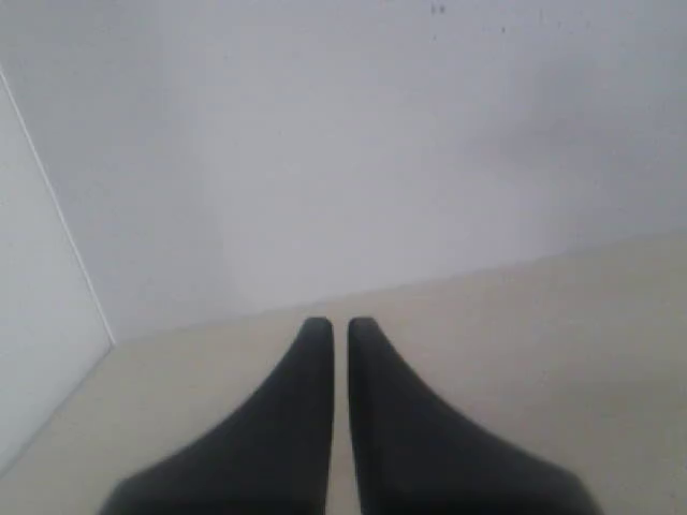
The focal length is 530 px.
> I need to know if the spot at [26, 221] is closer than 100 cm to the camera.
Yes
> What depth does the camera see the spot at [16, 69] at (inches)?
Approx. 23.7 in
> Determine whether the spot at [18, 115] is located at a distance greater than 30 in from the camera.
No
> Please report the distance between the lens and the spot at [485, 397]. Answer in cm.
Approx. 46.2 cm
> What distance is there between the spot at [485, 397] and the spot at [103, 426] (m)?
Approx. 0.391 m
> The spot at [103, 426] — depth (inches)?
Approx. 22.0 in
